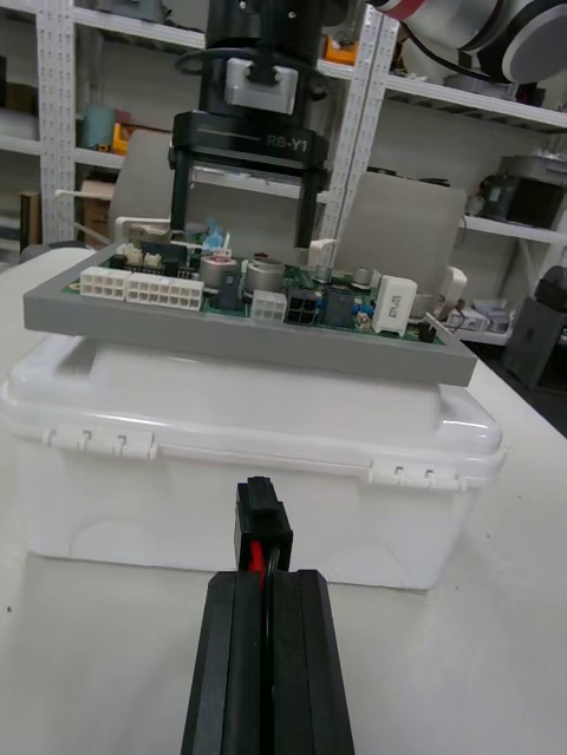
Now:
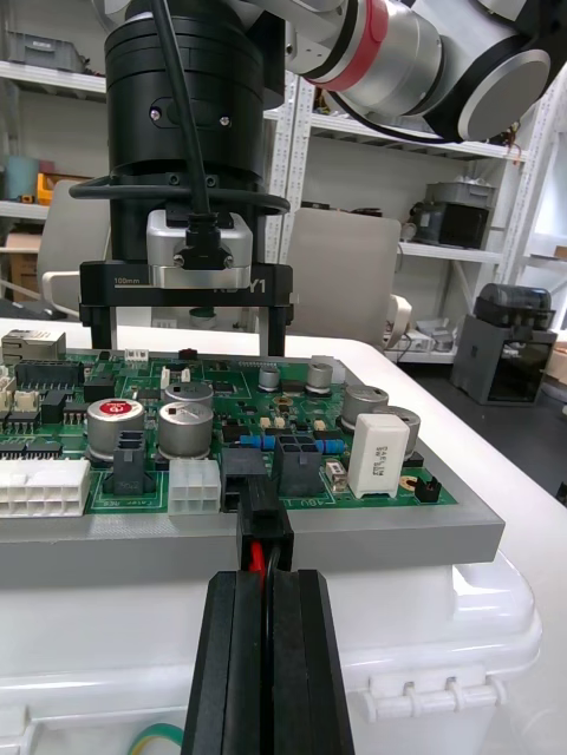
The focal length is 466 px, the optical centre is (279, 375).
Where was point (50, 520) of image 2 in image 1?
[180, 310]
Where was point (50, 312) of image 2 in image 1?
hidden
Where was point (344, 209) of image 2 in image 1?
[410, 177]
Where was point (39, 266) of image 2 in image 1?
[111, 212]
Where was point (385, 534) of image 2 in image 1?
[392, 350]
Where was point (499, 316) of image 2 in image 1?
[560, 300]
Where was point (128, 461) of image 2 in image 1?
[229, 283]
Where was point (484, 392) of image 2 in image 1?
[534, 377]
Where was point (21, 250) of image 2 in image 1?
[95, 196]
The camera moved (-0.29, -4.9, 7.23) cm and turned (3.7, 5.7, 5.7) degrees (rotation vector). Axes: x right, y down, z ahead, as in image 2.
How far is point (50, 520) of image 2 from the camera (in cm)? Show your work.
Match in image 1: (180, 310)
Lens distortion: small
Without the rotation = (180, 310) rotated by (-3.7, -5.7, -5.7) degrees = (127, 352)
Disparity in y = 352 − 520 = -168 px
Pixels from centre = 352 − 375 = -23 px
Depth = (focal length × move down − pixels from centre × move ahead) ÷ disparity = (466 × (-4.9) − (-23) × 7.23) ÷ (-168) = (-2283.4 − (-166.29)) ÷ (-168) = -2117.11 ÷ (-168) = 12.6 cm
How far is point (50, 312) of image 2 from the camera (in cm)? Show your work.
Match in image 1: hidden, so can't triangulate
Depth ≈ 171.7 cm
